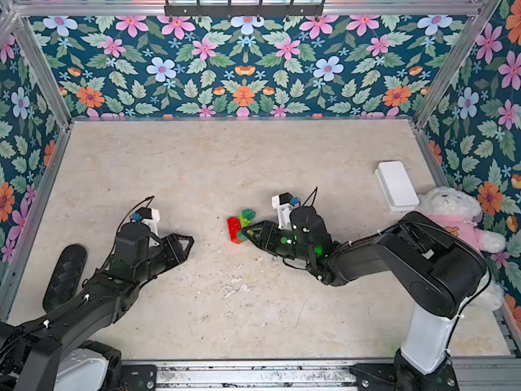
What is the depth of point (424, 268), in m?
0.506
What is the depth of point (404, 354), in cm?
65.1
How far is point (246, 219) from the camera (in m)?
0.945
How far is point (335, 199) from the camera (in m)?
1.036
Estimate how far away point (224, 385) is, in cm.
76.3
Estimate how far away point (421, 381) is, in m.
0.648
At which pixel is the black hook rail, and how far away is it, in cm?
(229, 9), 94.5 cm
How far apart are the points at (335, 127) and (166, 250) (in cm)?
71.0
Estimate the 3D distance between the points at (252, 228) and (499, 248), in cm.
56.3
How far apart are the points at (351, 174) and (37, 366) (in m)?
0.915
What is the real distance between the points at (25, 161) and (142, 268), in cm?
55.2
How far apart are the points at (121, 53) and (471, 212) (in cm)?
101.9
